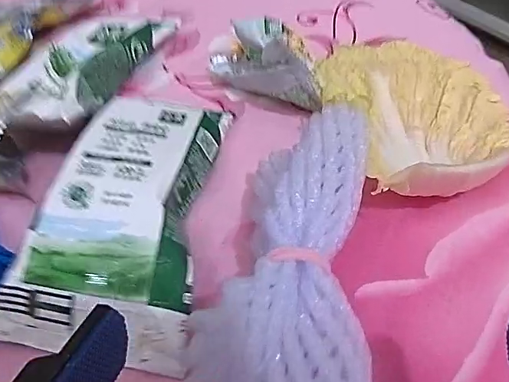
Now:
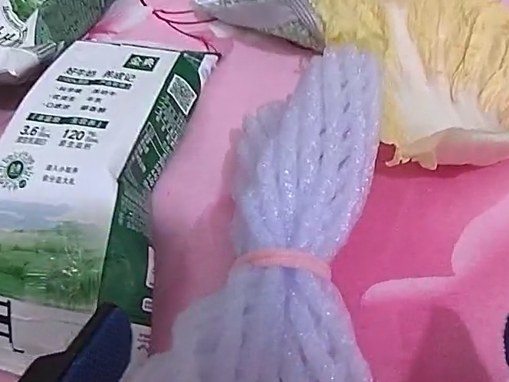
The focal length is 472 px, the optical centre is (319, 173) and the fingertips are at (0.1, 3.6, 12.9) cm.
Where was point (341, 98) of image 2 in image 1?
[336, 142]
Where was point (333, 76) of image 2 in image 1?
[329, 127]
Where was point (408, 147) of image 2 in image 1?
[387, 179]
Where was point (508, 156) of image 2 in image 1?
[469, 186]
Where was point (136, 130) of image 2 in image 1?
[175, 169]
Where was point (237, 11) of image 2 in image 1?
[248, 78]
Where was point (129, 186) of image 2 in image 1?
[170, 211]
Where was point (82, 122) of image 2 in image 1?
[130, 160]
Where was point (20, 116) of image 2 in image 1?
[75, 155]
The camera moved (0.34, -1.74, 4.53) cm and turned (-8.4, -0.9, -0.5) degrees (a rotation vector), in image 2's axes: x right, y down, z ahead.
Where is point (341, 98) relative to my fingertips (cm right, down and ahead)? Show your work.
Match in image 1: (336, 142)
Lens distortion: small
With the camera's turn undone = (336, 142) rotated by (8.4, 0.9, 0.5) degrees = (344, 71)
Disparity in y = 71 - 98 = -27 px
Pixels from centre = 71 - 173 = -102 px
Depth = (focal length · move down - pixels from centre · move ahead) / disparity = (472 · (-1.74) - (-102) · 4.53) / (-27) = (-821.28 - (-462.06)) / (-27) = -359.22 / (-27) = 13.3 cm
Right of the camera = (x - centre x) · depth / focal length = (341 - 319) · 13.3 / 472 = 0.6 cm
Down from the camera = (y - centre y) · depth / focal length = (98 - 173) · 13.3 / 472 = -2.1 cm
From the fingertips = (right, down, depth) - fingertips = (0.6, -2.1, 13.3) - (0.1, 3.6, 12.9) = (0.5, -5.7, 0.4) cm
Would closing now pinch that exact spot? no
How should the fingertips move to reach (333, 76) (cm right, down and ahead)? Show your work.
Match in image 1: (329, 127)
Lens distortion: small
With the camera's turn undone = (329, 127) rotated by (8.4, 0.9, 0.5) degrees = (338, 56)
Disparity in y = 56 - 76 = -20 px
Pixels from centre = 56 - 173 = -117 px
Depth = (focal length · move down - pixels from centre · move ahead) / disparity = (472 · (-1.74) - (-117) · 4.53) / (-20) = (-821.28 - (-530.01)) / (-20) = -291.27 / (-20) = 14.6 cm
Right of the camera = (x - centre x) · depth / focal length = (333 - 319) · 14.6 / 472 = 0.4 cm
Down from the camera = (y - centre y) · depth / focal length = (76 - 173) · 14.6 / 472 = -3.0 cm
From the fingertips = (right, down, depth) - fingertips = (0.4, -3.0, 14.6) - (0.1, 3.6, 12.9) = (0.3, -6.6, 1.7) cm
Would closing now pinch that exact spot? no
